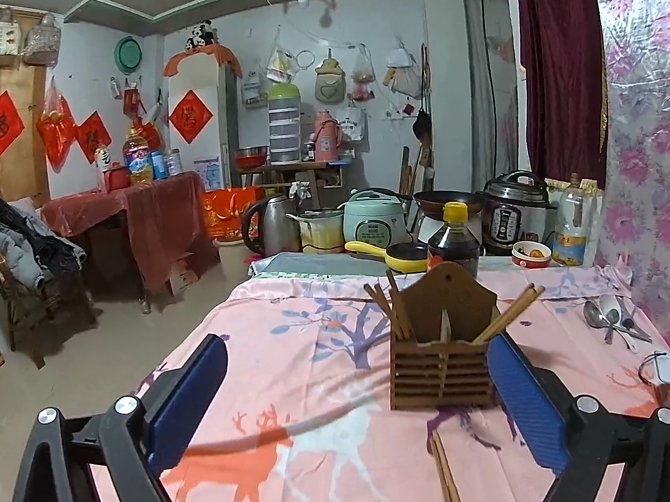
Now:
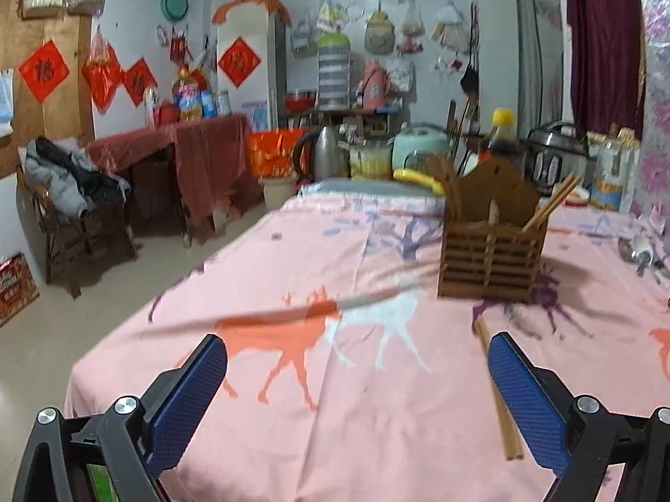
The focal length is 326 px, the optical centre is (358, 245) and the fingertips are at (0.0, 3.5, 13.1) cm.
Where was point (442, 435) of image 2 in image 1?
out of view
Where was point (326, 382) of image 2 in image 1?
out of view
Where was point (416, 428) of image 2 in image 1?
out of view
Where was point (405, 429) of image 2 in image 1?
out of view
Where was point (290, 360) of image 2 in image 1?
[246, 494]
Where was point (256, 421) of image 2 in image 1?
out of view
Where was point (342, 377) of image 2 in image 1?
out of view
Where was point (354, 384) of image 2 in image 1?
out of view
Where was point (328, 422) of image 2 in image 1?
out of view
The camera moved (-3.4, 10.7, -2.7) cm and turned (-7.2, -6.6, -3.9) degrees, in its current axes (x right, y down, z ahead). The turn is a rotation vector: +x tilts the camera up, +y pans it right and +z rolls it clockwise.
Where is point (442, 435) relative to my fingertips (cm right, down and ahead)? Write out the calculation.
Same point in image 1: out of view, so can't triangulate
Estimated depth ≈ 25.0 cm
Right of the camera ≈ 7.5 cm
Down from the camera ≈ 17.1 cm
Offset = (right, down, depth) - fingertips = (7.5, 17.1, 25.0) - (0.0, 3.5, 13.1) = (7.5, 13.6, 11.9) cm
Between the fingers? no
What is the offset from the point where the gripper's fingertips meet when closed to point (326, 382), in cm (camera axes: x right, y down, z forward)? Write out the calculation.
Same point in image 1: out of view, so can't triangulate
Estimated depth ≈ 31.6 cm
Right of the camera ≈ -3.3 cm
Down from the camera ≈ 14.2 cm
Offset = (right, down, depth) - fingertips = (-3.3, 14.2, 31.6) - (0.0, 3.5, 13.1) = (-3.3, 10.7, 18.5) cm
Between the fingers? no
